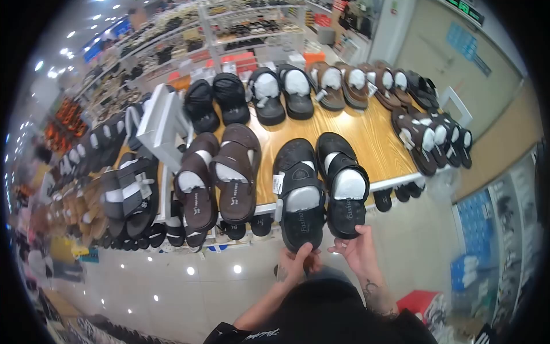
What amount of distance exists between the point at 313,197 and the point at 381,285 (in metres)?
0.270

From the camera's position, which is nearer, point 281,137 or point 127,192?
point 127,192

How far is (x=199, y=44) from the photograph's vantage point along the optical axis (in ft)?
4.955

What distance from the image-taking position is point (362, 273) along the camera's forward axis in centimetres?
31.2

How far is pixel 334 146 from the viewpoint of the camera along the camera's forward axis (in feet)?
1.430

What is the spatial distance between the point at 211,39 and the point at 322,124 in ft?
6.073

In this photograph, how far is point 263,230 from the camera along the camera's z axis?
0.737 meters

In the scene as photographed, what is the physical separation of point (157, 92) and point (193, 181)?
274 mm

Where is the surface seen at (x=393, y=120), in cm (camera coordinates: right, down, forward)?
(39.9, -18.0, 48.6)

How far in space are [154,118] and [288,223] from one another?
1.351ft

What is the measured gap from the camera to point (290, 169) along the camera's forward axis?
37.6 centimetres

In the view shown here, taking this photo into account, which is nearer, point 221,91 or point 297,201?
point 297,201

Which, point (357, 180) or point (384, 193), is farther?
point (384, 193)

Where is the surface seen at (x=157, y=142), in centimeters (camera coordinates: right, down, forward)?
(-27.4, -7.2, 34.6)

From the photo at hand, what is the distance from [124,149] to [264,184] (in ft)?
1.707

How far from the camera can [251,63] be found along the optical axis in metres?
1.884

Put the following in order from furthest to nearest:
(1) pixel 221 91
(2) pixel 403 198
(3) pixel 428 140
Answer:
(2) pixel 403 198, (1) pixel 221 91, (3) pixel 428 140

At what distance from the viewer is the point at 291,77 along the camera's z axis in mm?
487

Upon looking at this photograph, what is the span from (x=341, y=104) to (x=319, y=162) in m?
0.230

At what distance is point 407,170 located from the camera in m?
0.438

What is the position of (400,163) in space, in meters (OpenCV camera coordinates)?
(0.381, -0.032, 0.445)

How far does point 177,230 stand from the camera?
2.170ft

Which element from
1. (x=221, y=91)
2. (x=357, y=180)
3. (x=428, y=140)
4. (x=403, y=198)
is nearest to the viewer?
(x=357, y=180)
